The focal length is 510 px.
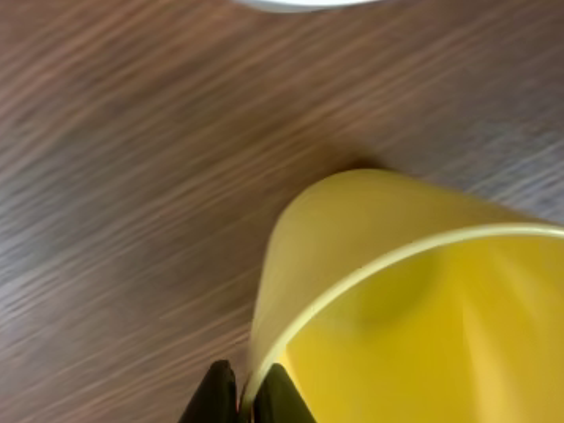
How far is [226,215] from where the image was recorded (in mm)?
161

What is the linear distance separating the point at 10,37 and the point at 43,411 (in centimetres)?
12.5

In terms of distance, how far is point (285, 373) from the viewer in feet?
0.282

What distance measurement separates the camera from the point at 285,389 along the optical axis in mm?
80

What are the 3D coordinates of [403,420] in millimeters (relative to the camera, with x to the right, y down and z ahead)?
(33, 56, 141)

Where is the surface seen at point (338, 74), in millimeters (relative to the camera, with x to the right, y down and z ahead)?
(17, -41, 152)

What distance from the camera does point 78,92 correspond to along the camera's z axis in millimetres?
150

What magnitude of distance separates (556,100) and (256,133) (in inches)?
3.59

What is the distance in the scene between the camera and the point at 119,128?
153mm

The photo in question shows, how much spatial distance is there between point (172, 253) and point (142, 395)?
5.3 centimetres

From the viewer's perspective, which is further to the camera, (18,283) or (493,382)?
(18,283)

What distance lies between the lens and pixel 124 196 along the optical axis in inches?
6.23

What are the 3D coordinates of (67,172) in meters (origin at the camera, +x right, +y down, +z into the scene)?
(-0.067, -0.012, 0.156)

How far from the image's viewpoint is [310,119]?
0.509 feet

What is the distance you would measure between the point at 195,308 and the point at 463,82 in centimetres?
11.0

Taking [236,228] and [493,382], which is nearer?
[493,382]

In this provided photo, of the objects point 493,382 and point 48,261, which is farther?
point 48,261

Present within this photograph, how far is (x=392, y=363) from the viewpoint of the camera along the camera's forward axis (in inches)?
6.11

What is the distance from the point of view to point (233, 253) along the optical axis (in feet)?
0.539

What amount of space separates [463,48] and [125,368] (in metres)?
0.149

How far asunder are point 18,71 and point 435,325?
146 mm
